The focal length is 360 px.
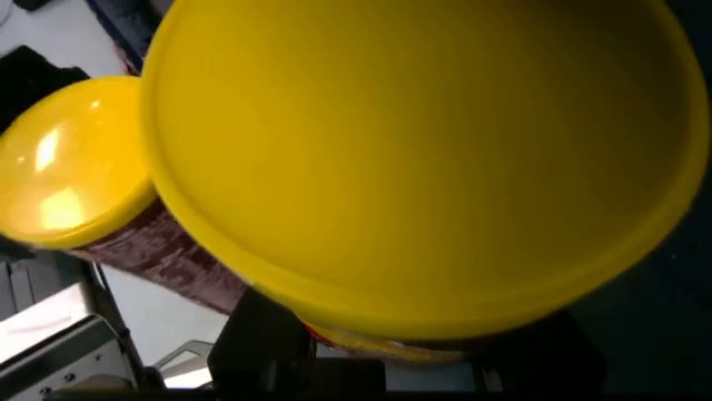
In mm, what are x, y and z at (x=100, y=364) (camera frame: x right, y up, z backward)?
(-299, -194, -419)

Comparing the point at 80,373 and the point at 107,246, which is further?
the point at 80,373

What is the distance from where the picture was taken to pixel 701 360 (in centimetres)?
24.9

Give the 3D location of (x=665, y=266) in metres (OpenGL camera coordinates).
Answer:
(0.239, -0.052, -0.274)

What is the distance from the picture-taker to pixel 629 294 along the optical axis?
0.903 ft

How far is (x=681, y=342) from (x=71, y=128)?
1.256 feet

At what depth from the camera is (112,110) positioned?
5.19 inches

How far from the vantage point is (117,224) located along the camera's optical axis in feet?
0.39

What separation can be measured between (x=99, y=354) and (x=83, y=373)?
24 millimetres

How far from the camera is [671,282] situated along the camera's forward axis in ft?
0.89

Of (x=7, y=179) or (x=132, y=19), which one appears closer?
(x=7, y=179)

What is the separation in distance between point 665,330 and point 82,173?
1.197 ft

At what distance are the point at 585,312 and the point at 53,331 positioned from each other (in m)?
0.54

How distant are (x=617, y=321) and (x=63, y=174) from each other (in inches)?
13.69

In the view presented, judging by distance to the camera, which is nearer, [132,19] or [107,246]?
[107,246]

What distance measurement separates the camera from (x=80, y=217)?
0.379ft

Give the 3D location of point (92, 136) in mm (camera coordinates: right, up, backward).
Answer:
(-94, 23, -128)

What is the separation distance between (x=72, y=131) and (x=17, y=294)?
0.45 metres

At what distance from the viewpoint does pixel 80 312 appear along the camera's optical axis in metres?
0.42

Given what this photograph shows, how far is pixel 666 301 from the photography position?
26.8 cm

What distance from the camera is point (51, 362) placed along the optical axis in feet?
1.34
